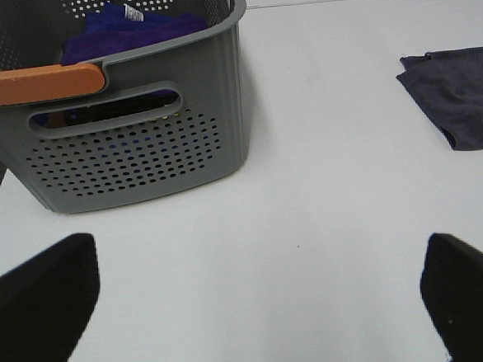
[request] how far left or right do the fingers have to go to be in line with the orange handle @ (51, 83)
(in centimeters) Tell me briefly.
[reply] Roughly 13 centimeters left for the orange handle @ (51, 83).
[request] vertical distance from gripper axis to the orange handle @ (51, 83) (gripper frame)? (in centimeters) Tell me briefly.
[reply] Looks like 2 centimeters up.
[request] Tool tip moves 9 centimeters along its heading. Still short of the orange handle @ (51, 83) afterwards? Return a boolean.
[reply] true
